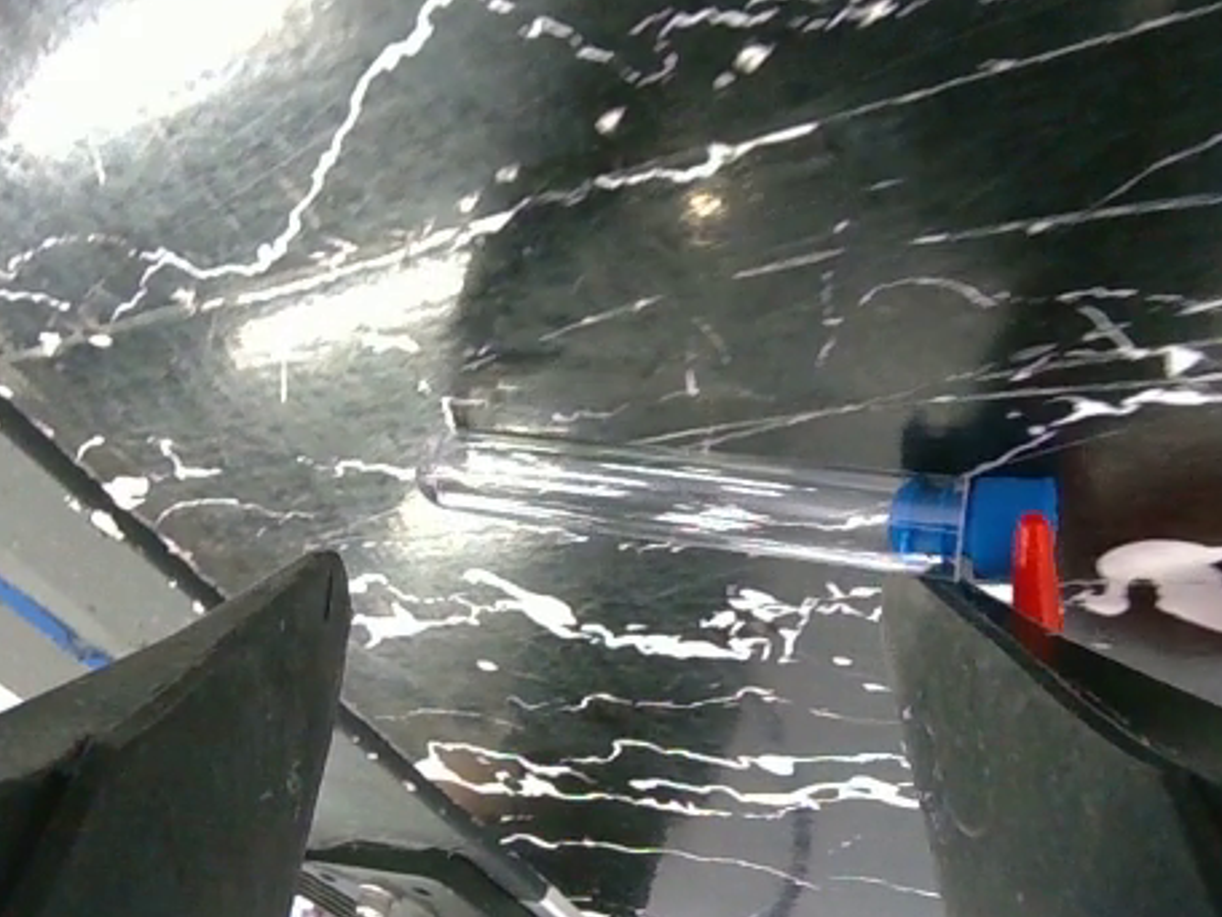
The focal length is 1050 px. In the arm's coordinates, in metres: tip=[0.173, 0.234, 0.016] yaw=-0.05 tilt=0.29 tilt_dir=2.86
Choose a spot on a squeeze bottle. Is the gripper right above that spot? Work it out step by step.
Squeeze bottle: pixel (1033, 572)
Spot straight below the gripper: (634, 511)
Gap right in the image ≈ 0.052 m
Gap up in the image ≈ 0.024 m (as if seen from straight overhead; perspective puts the point's pixel below the landing spot)
Image right, in the arm's axes = (cos(yaw), sin(yaw)) = (cos(-0.05), sin(-0.05)) = (0.999, -0.050)
Image up, in the arm's axes = (-sin(yaw), cos(yaw)) = (0.050, 0.999)
Move = gap right · image right + gap up · image up = 0.052 · (0.999, -0.050) + 0.024 · (0.050, 0.999) = (0.053, 0.021) m
Target = tip + move = (0.173, 0.234) + (0.053, 0.021) = (0.226, 0.255) m
Distance to move = √(0.053² + 0.021²) = 0.057 m
Lined up (within 0.02 m)? 0.057 ≥ 0.02, so no
